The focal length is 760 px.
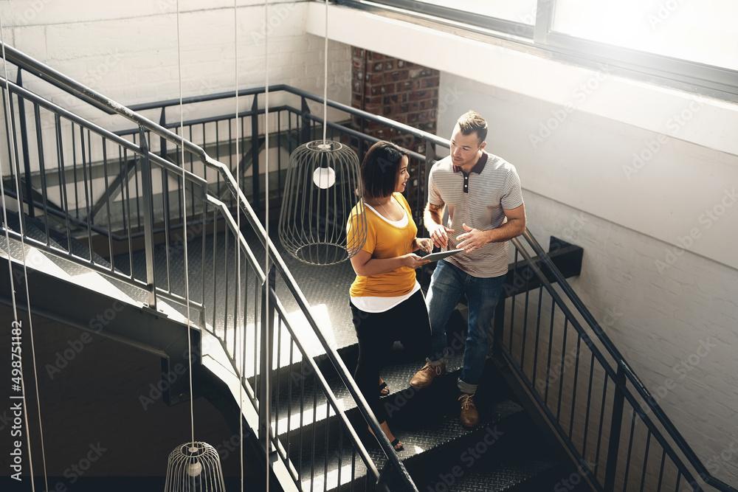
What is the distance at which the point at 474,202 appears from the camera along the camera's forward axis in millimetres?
3652

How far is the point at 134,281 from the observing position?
12.3 feet

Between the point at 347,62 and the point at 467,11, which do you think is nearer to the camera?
the point at 467,11

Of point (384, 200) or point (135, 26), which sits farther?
point (135, 26)

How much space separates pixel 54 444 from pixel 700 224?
500 centimetres

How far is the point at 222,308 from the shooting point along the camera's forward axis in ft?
15.1

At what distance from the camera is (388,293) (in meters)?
3.45

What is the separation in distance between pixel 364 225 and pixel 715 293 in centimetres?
238

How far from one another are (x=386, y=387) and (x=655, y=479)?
2133 mm

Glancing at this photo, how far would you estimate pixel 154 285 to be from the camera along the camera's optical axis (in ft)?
12.2

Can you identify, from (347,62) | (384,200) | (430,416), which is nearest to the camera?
(384,200)

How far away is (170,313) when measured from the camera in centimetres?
392

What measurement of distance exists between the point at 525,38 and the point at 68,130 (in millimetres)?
3063

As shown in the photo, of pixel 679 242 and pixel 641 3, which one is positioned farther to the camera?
pixel 679 242

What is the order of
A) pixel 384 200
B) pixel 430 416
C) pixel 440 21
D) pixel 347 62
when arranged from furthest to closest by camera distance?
1. pixel 347 62
2. pixel 440 21
3. pixel 430 416
4. pixel 384 200

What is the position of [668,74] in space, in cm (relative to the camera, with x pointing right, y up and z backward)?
(149, 85, -376)

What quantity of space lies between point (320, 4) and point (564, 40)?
2236 millimetres

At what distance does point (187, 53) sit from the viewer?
213 inches

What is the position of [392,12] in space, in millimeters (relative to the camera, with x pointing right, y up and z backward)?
(168, 1638, -5301)

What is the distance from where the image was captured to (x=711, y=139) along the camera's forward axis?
355cm

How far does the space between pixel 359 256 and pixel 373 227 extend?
0.47 feet

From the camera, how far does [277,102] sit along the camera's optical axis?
5.94 meters

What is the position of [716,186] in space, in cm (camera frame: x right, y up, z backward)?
(192, 33, -418)
